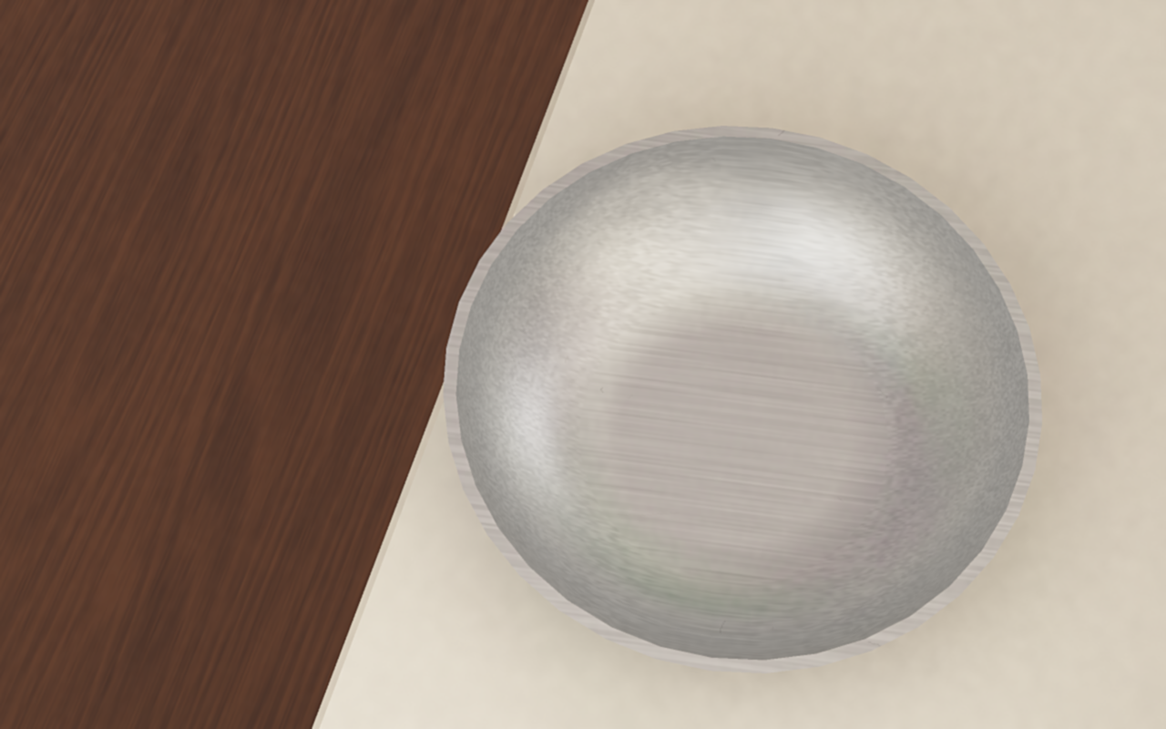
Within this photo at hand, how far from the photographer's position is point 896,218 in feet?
1.87

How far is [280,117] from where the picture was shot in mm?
1384

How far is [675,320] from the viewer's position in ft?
1.91

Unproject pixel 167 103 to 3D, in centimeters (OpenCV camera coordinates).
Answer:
(-24.8, -15.6, 138.7)

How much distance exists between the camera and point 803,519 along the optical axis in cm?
55.9

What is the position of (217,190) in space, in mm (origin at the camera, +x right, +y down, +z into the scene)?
(-215, -102, 1363)

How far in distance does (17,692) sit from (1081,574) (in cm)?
80.6

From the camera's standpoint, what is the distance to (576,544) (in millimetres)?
548

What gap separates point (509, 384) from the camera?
56.0 centimetres

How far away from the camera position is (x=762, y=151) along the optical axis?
0.57 meters

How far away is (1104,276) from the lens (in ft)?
1.94

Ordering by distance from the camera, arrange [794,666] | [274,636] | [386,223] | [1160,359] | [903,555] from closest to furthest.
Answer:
[794,666] < [903,555] < [1160,359] < [274,636] < [386,223]

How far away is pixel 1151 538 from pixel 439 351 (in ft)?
2.60

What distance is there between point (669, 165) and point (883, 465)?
0.09m

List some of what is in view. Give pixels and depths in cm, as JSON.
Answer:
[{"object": "bowl", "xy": [742, 399], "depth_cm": 57.2}]

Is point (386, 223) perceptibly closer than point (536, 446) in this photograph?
No

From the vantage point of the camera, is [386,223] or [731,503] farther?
[386,223]

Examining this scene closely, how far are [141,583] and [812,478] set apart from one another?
76.3 cm
